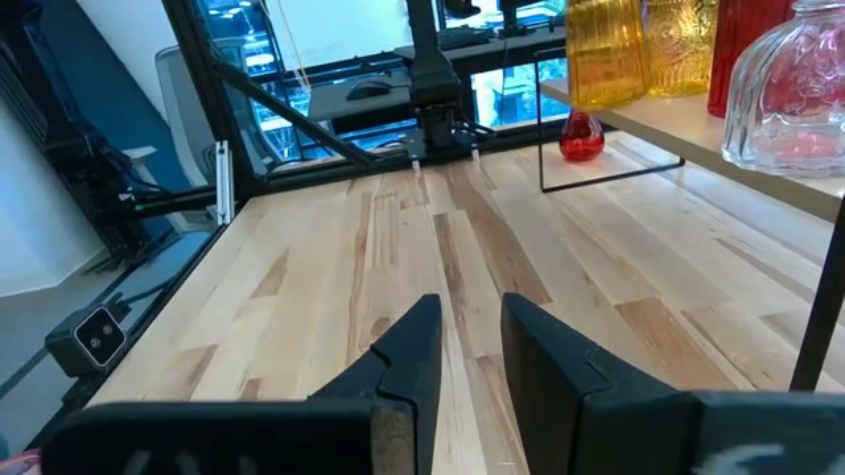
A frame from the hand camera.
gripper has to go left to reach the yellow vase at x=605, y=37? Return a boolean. false
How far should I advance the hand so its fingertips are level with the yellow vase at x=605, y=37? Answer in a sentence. Along the tool axis, the yellow vase at x=605, y=37 sits beyond the tool tip by 0.281 m.
